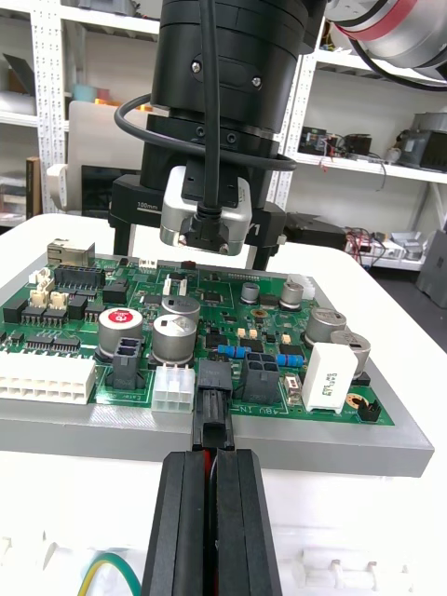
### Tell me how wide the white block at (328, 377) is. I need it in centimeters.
My estimate is 1.5 cm.

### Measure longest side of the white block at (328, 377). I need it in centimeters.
I make the white block at (328, 377) about 2.3 cm.

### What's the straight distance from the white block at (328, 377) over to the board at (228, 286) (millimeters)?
approx 120 mm

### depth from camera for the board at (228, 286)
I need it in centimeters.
23.4 cm, roughly.

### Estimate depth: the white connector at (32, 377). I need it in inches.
Its depth is about 4.6 in.

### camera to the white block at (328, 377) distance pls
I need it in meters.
Depth: 0.123 m.

